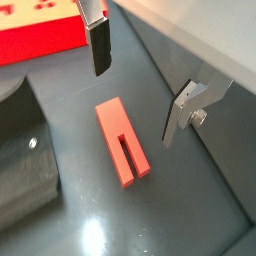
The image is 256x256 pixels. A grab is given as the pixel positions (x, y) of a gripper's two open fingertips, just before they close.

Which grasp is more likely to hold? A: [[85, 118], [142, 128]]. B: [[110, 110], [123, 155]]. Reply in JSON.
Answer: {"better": "A", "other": "too_narrow"}

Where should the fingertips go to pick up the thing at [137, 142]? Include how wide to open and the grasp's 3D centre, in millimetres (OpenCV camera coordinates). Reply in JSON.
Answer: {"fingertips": [[100, 151], [138, 131]], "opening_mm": 62, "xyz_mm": [-7, 14, 232]}

